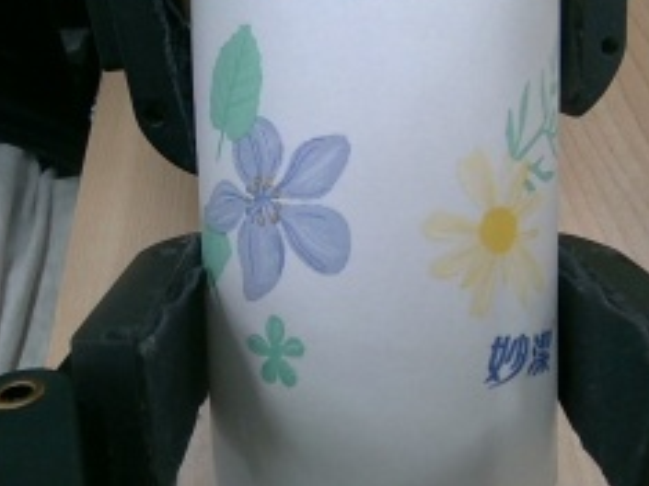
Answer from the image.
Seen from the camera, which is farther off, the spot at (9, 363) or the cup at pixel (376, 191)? the spot at (9, 363)
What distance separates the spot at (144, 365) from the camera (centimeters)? 6.5cm
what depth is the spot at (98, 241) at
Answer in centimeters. 25.3cm
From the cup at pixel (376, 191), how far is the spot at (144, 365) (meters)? 0.032m
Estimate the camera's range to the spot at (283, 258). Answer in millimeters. 73mm
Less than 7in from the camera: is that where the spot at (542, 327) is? yes
